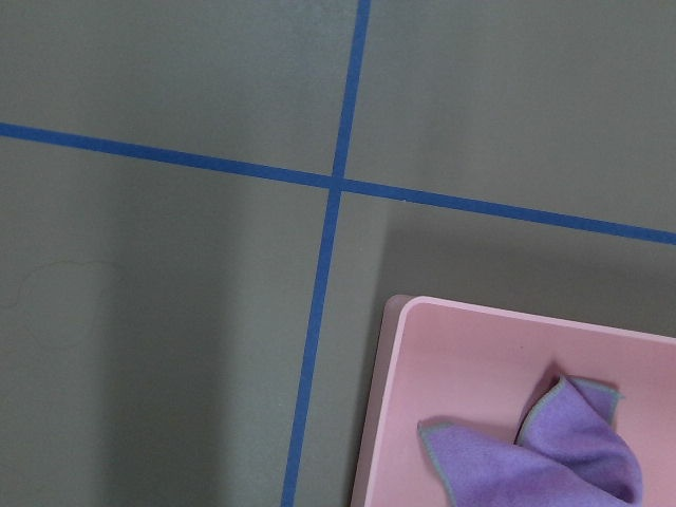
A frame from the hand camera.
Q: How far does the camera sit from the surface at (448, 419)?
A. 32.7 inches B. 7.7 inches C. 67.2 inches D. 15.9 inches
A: D
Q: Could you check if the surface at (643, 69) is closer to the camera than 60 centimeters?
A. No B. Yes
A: B
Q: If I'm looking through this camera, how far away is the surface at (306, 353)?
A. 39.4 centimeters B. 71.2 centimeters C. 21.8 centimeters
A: A
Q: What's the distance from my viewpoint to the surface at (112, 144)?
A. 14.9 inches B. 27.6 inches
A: A
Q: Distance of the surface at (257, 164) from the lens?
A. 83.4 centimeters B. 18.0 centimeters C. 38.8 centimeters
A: C
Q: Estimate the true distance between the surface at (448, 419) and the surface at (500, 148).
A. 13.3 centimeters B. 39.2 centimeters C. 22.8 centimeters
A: C
